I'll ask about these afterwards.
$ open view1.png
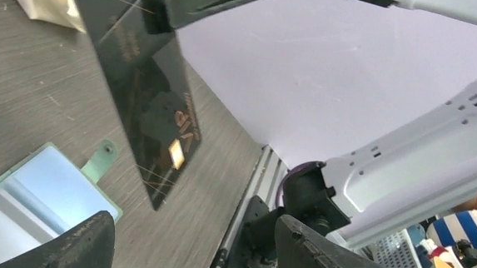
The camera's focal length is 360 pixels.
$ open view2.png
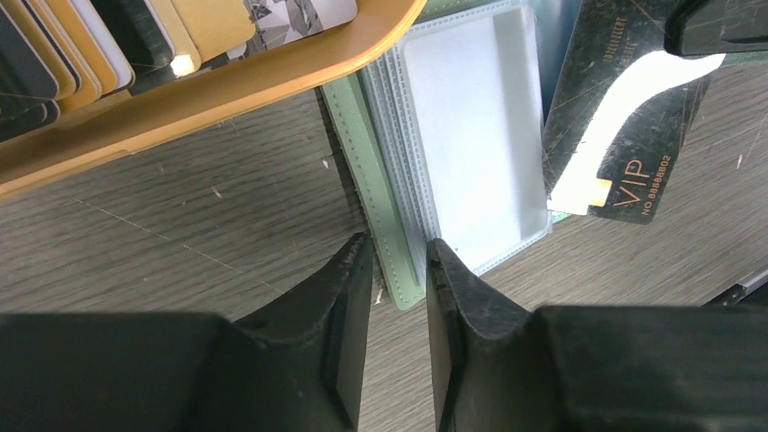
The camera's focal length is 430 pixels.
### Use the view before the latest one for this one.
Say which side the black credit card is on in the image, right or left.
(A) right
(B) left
B

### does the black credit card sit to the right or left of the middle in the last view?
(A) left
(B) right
B

